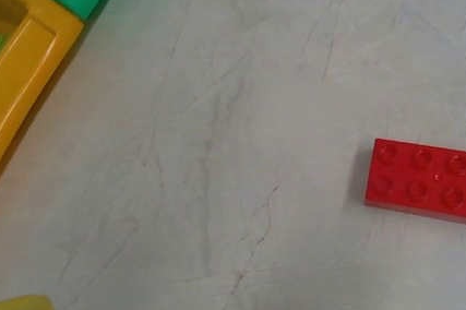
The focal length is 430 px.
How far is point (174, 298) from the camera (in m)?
0.229
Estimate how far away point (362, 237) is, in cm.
21.9
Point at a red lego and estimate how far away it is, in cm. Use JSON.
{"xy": [451, 185], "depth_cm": 20.1}
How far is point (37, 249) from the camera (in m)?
0.253
